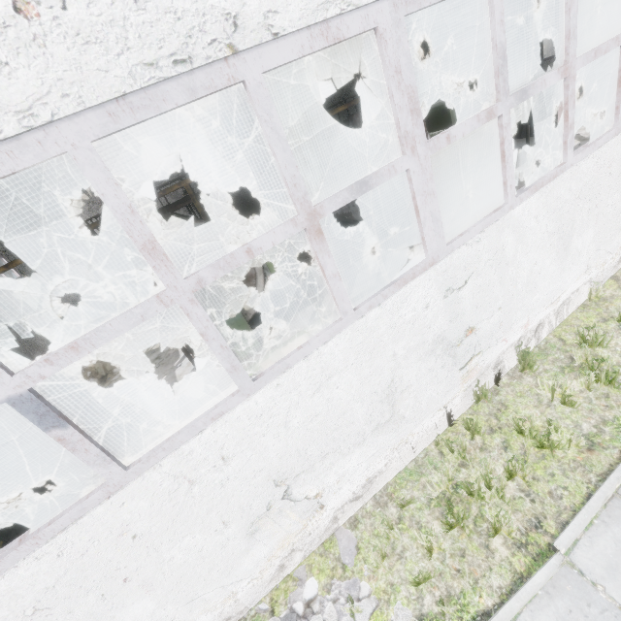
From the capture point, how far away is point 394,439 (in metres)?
4.33

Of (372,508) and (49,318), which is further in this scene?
(49,318)

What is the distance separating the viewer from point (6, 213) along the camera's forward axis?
1505 cm

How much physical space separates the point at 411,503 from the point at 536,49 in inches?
1573

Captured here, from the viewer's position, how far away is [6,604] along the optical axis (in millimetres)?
2523

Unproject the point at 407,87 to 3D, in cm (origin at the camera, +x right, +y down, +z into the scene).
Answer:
(90, -208, 290)

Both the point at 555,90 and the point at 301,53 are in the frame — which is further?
the point at 555,90

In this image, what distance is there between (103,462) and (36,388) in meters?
0.81

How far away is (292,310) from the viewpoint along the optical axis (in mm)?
9891

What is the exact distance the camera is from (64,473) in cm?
751

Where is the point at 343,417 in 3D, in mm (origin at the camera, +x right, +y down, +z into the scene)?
(390, 1287, 3727)

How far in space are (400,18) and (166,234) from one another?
7120 mm

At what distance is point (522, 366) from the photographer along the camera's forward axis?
16.6 ft

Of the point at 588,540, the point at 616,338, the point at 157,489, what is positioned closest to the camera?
the point at 157,489

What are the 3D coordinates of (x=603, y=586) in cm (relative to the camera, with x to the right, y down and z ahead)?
(283, 267, 300)

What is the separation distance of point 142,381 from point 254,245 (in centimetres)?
913

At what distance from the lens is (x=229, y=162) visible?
313 inches

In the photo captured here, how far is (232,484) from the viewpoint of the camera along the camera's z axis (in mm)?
3244

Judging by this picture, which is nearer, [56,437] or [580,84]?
[56,437]

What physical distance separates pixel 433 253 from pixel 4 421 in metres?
9.14

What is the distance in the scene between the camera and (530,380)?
16.4 feet

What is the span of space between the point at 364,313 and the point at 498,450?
293 cm

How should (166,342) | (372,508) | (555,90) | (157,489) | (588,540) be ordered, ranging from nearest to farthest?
(157,489), (588,540), (372,508), (166,342), (555,90)
